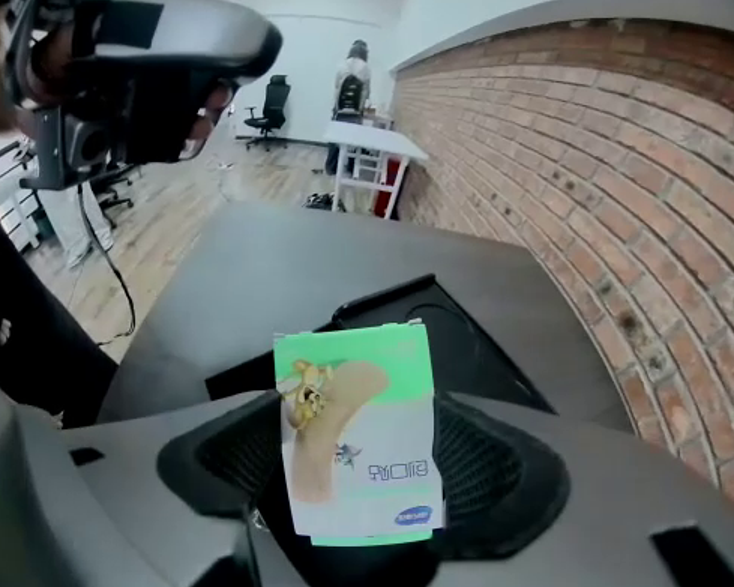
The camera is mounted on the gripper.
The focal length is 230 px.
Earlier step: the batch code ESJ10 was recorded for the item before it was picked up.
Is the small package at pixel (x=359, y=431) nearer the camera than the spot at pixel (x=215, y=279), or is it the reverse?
the small package at pixel (x=359, y=431)
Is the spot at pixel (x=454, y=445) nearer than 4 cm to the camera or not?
no
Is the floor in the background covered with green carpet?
No, the floor in the background has a light wood appearance.
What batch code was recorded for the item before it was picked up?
The recorded batch code was ESJ10.
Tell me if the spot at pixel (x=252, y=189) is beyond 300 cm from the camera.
no
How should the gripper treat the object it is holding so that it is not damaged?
It should hold the object with a gentle, steady grip so that the thin packaging is not crushed.
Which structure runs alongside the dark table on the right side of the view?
A brick wall runs next to the dark table on the right.
